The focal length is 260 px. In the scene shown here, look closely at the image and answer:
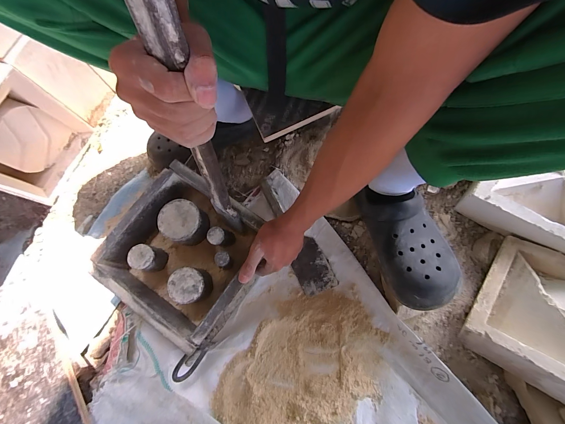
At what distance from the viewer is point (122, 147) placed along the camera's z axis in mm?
665

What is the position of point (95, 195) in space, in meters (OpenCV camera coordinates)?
(-0.422, -0.037, 0.594)

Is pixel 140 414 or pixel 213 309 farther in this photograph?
pixel 140 414

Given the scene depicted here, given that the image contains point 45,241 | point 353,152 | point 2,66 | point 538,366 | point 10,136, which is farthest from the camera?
point 45,241

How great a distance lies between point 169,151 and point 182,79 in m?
0.40

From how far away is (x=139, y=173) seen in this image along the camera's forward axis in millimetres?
610

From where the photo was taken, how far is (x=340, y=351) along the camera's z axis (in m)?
0.48

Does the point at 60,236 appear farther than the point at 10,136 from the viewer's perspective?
Yes

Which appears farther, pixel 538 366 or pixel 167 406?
pixel 167 406

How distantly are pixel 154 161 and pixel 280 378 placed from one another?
50.1cm

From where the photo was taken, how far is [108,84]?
628 mm

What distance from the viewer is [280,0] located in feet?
0.82

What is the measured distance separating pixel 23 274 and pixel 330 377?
2.143 ft

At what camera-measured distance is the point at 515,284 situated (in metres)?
0.46

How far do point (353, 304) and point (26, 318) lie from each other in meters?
0.62

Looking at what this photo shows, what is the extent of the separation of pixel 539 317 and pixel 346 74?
0.48m

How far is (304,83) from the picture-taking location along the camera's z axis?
1.225ft

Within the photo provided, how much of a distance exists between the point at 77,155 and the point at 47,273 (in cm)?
26.5

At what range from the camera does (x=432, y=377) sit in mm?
459

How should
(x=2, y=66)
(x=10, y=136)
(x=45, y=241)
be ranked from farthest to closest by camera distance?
1. (x=45, y=241)
2. (x=10, y=136)
3. (x=2, y=66)

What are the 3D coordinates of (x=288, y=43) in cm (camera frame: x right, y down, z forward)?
(0.8, -21.0, 32.9)

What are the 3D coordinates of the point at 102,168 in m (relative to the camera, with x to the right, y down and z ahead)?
(-0.438, -0.106, 0.642)

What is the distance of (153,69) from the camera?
18.3 centimetres
